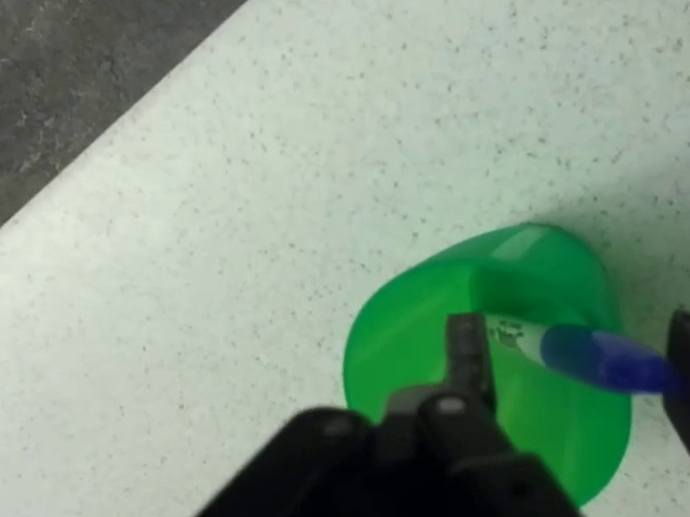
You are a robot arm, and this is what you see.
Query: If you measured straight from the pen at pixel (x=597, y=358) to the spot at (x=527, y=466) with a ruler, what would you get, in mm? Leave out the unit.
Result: 60
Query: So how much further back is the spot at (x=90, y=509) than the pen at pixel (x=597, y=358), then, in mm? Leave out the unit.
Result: 253
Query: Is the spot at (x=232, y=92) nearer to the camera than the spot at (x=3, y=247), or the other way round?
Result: spot at (x=232, y=92)
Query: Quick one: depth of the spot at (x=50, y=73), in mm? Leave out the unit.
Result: 1535
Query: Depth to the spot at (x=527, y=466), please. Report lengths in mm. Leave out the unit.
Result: 100
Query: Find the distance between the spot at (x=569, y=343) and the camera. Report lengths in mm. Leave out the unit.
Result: 169
